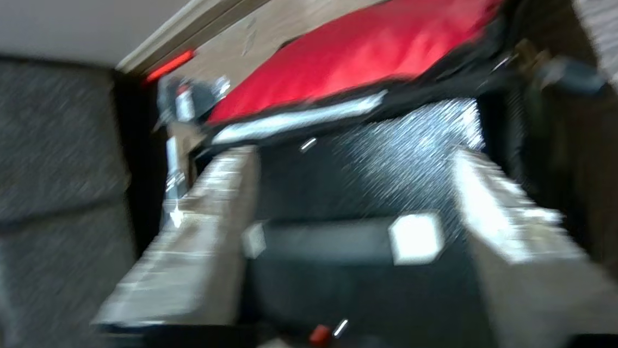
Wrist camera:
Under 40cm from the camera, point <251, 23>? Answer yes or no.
no
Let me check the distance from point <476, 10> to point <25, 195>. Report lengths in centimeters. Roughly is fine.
The distance from point <476, 10> to point <25, 195> is 68cm.
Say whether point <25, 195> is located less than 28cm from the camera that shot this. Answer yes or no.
no
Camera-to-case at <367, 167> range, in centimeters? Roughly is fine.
The distance between the lens and the case at <367, 167> is 24cm.
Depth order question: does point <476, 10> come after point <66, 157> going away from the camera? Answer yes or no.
no
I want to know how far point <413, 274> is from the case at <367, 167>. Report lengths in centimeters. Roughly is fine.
Point <413, 274> and the case at <367, 167> are 8cm apart.
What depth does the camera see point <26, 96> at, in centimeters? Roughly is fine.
From the viewpoint of this photo, point <26, 96> is 59cm away.
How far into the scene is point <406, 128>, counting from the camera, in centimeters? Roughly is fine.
Measured from the camera, point <406, 128> is 22cm away.
